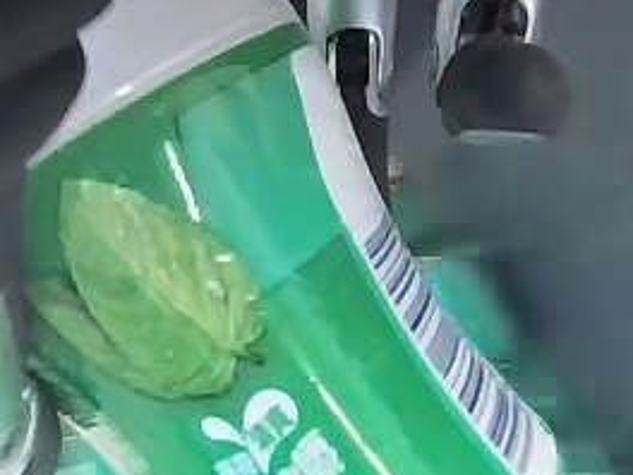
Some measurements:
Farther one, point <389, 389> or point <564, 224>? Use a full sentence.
From the camera's viewpoint, the farther of point <389, 389> and point <564, 224> is point <564, 224>.
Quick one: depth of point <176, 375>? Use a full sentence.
In this image, the depth of point <176, 375> is roughly 10.0 cm.
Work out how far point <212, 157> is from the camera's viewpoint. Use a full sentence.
The camera sees point <212, 157> at a depth of 9.2 cm.
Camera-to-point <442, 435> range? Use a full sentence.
Point <442, 435> has a depth from the camera of 11.2 cm.
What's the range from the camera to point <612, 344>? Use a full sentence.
The z-distance from the camera to point <612, 344> is 47.9 cm.
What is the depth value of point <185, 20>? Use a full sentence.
The estimated depth of point <185, 20> from the camera is 8.9 cm.
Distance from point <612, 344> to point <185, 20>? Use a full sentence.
distance from point <185, 20> to point <612, 344> is roughly 44.6 cm
